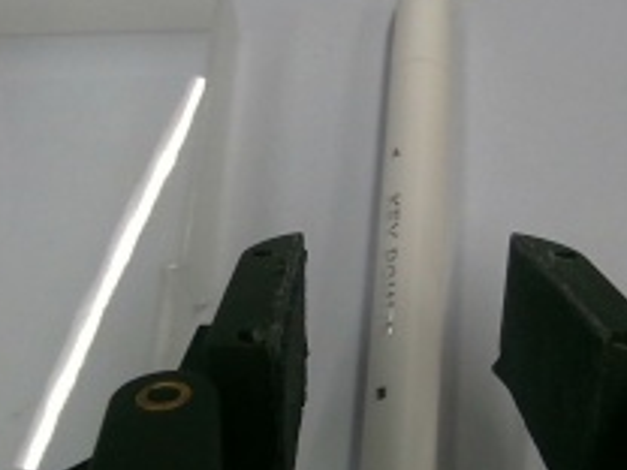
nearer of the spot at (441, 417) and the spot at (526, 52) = The spot at (441, 417)
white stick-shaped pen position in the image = (405, 230)
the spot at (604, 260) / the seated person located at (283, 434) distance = Not in view
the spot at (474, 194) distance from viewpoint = 136 mm
